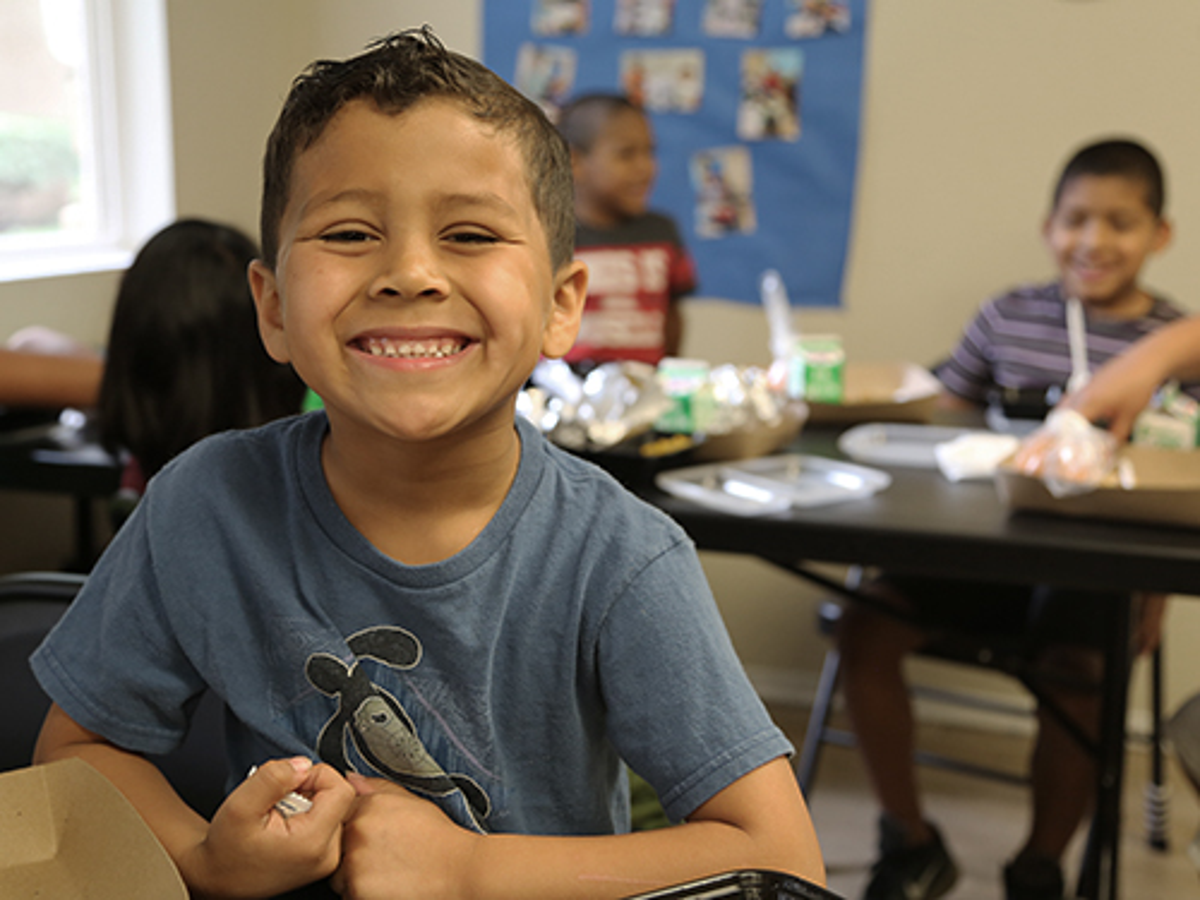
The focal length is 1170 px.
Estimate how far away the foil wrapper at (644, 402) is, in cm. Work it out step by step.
Endpoints: (516, 402), (806, 409)
Real size ≈ 39.4 cm
Size in the image = √((806 - 516)² + (409 - 402)²) = 290 px
Distance from the camera = focal length · real size / size in the image = 1170 · 39.4 / 290 = 159.0 cm
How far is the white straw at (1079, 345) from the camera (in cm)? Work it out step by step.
Endpoints: (1073, 296), (1075, 392)
Real size ≈ 19.3 cm
Size in the image = √((1075 - 1073)² + (392 - 296)²) = 96 px
Distance from the camera = focal length · real size / size in the image = 1170 · 19.3 / 96 = 235.2 cm
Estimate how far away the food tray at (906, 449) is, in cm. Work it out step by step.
Endpoints: (838, 447), (973, 430)
Real size ≈ 20.7 cm
Size in the image = √((973 - 838)² + (447 - 430)²) = 136 px
Distance from the camera = focal length · real size / size in the image = 1170 · 20.7 / 136 = 178.1 cm
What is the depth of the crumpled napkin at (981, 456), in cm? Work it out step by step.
Endpoints: (934, 451), (1018, 445)
Real size ≈ 11.5 cm
Size in the image = √((1018 - 934)² + (451 - 445)²) = 84 px
Distance from the camera = focal length · real size / size in the image = 1170 · 11.5 / 84 = 160.2 cm
